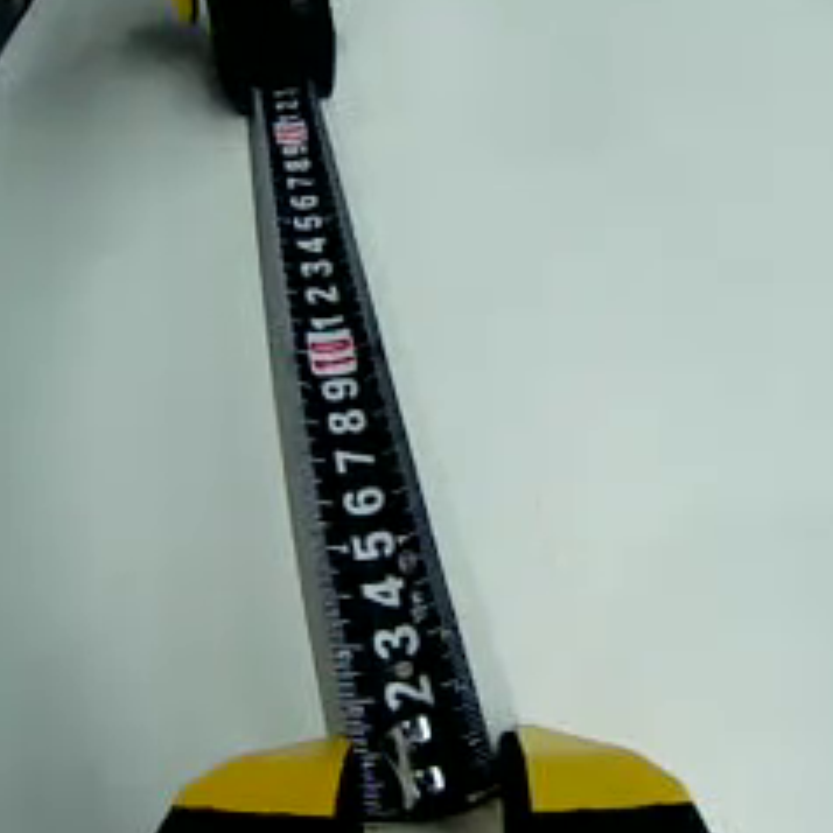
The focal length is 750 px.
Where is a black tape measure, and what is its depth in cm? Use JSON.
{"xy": [407, 712], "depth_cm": 12.2}
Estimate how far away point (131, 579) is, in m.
0.149
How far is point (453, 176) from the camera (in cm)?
22.4
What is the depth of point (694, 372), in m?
0.172
